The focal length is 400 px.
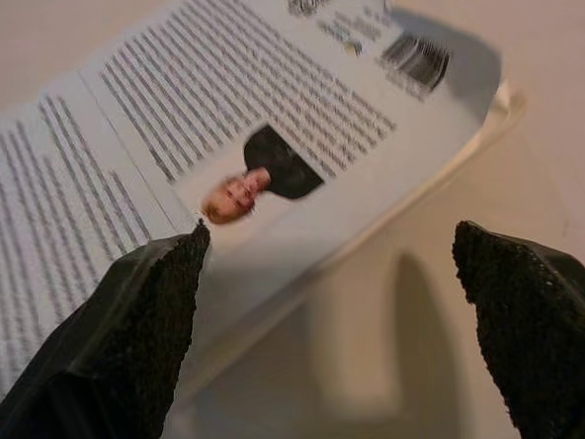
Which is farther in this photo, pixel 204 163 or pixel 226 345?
pixel 204 163

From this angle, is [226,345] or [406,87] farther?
[406,87]

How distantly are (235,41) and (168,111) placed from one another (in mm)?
40

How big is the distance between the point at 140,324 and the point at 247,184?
0.070 m

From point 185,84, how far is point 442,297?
11.9 centimetres

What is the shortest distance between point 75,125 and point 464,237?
5.68 inches

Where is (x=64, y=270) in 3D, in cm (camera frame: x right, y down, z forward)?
(-7.2, 1.6, 12.5)

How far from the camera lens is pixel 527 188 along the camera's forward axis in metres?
0.117

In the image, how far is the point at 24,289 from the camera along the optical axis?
12.4cm

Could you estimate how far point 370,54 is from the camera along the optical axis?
0.142 meters

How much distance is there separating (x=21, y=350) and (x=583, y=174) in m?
0.173

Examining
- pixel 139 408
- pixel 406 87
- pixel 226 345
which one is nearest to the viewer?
pixel 139 408

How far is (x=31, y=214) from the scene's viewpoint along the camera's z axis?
13.7cm

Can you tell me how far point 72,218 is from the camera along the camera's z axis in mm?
134

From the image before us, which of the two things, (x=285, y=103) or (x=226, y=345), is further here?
(x=285, y=103)

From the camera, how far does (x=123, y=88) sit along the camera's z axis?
15.7cm

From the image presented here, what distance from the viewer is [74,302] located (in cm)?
11.9

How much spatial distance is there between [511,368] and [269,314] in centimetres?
6.0

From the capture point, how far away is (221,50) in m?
0.156

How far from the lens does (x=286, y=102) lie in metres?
0.140

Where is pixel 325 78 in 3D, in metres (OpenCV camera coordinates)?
(0.012, -0.051, 0.141)

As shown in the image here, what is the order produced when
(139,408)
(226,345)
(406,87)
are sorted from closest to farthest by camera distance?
1. (139,408)
2. (226,345)
3. (406,87)

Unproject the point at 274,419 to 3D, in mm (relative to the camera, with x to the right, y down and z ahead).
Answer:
(-5, 54, 109)
